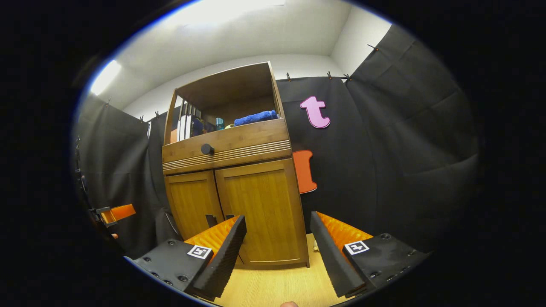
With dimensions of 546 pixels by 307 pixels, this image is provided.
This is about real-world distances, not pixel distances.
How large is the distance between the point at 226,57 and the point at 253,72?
1.58 m

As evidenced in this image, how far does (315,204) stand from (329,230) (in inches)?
31.14

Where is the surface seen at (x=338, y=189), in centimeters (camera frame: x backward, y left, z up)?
(-79.4, -41.7, -23.6)

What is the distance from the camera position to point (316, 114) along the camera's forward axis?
854 millimetres

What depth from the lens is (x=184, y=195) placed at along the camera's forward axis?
1.430ft

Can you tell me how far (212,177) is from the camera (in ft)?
1.46

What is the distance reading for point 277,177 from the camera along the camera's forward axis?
1.402ft

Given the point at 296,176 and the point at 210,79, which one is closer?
the point at 296,176

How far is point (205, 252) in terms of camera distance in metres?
0.06

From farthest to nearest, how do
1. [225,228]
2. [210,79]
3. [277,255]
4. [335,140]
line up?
1. [335,140]
2. [210,79]
3. [277,255]
4. [225,228]

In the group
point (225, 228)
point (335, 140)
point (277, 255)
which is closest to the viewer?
point (225, 228)

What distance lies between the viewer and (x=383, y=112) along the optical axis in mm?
637

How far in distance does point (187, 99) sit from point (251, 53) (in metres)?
1.54

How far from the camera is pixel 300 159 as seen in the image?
0.83 metres

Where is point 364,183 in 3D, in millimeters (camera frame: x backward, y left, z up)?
(-762, -613, -201)

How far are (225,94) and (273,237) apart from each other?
2.951 ft

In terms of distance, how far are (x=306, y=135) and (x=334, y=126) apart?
0.692 feet

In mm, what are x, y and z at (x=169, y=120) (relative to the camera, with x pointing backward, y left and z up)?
(-560, 569, 224)

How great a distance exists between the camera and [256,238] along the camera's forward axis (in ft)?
1.34

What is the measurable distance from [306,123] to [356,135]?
14.61 inches

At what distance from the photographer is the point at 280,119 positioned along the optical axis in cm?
45.6

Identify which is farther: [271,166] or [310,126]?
[310,126]

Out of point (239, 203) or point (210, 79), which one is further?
point (210, 79)
